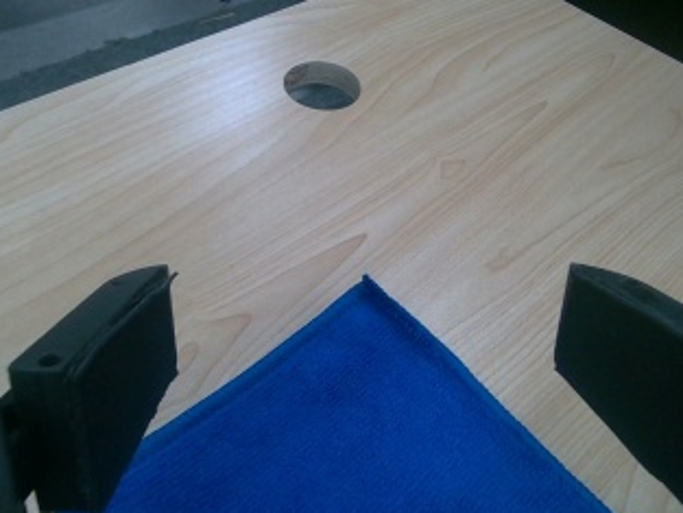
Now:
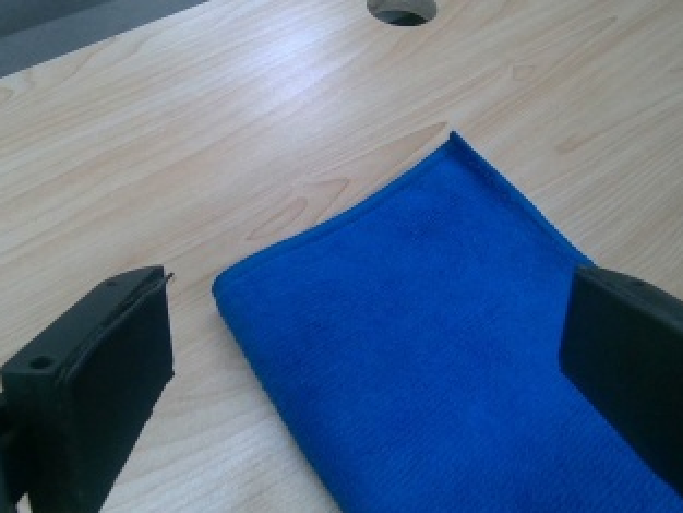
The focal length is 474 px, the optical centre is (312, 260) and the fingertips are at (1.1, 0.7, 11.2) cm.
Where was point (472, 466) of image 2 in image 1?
out of view
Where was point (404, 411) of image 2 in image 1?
out of view
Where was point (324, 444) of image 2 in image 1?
out of view
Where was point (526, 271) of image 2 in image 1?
[453, 443]
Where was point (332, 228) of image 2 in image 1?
[220, 403]
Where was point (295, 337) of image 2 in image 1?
out of view
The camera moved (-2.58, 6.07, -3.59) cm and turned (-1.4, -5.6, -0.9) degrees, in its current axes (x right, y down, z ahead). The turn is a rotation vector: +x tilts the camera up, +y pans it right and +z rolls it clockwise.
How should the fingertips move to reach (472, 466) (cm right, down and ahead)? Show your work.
Same point in image 1: out of view, so can't triangulate
Estimated depth ≈ 16.7 cm
Right of the camera = (x − centre x) × depth / focal length = (472 − 312) × 16.7 / 474 = 5.6 cm
Down from the camera = (y − centre y) × depth / focal length = (466 − 260) × 16.7 / 474 = 7.3 cm
Offset = (right, down, depth) − fingertips = (5.6, 7.3, 16.7) − (1.1, 0.7, 11.2) = (4.5, 6.6, 5.5) cm
Between the fingers? no
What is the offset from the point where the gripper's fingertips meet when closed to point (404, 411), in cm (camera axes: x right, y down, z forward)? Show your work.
Same point in image 1: out of view, so can't triangulate
Estimated depth ≈ 17.6 cm
Right of the camera = (x − centre x) × depth / focal length = (404 − 312) × 17.6 / 474 = 3.4 cm
Down from the camera = (y − centre y) × depth / focal length = (411 − 260) × 17.6 / 474 = 5.6 cm
Offset = (right, down, depth) − fingertips = (3.4, 5.6, 17.6) − (1.1, 0.7, 11.2) = (2.3, 4.9, 6.4) cm
Between the fingers? no
